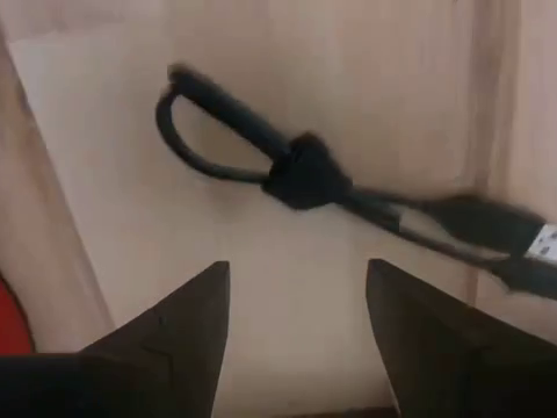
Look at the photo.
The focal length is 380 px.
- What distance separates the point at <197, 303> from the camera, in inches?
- 2.9 in from the camera.
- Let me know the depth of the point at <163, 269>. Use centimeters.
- Around 13.6 cm.
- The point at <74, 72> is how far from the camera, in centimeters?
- Maybe 10.8 cm.
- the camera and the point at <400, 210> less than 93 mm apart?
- no
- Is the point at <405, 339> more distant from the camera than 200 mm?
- no
